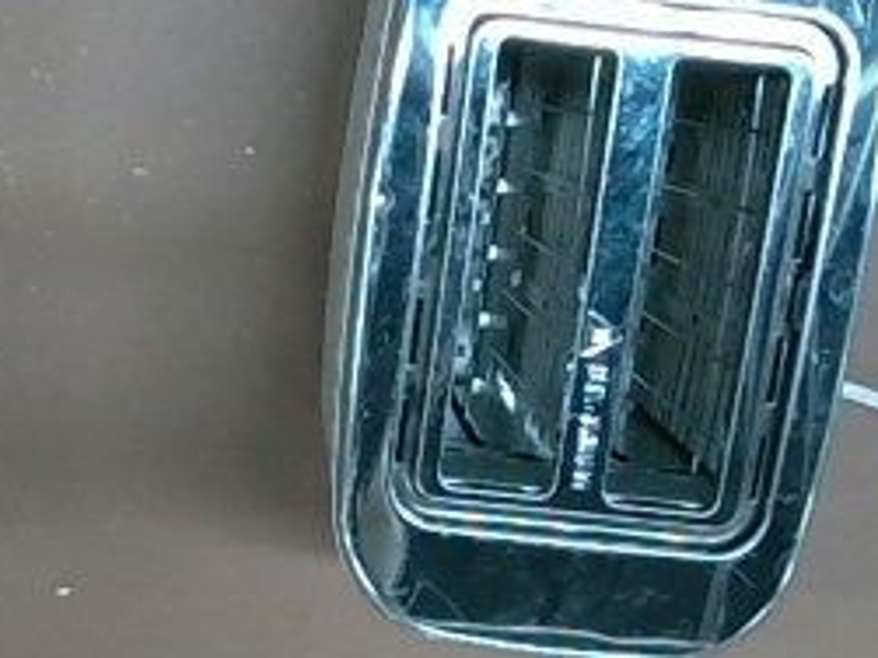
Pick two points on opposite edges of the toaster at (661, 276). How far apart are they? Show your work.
True size ≈ 16.0 cm
Edges: (339, 223), (856, 309)
Size in the image = √((856 - 339)² + (309 - 223)²) = 524 px
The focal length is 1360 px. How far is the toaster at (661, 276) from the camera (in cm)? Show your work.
Distance = focal length · true size / size in the image = 1360 · 16.0 / 524 = 41.5 cm
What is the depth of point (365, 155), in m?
0.413
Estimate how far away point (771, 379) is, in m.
0.419
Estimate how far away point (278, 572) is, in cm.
61.7
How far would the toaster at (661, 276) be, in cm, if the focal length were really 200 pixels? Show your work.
Distance = focal length · true size / size in the image = 200 · 16.0 / 524 = 6.1 cm
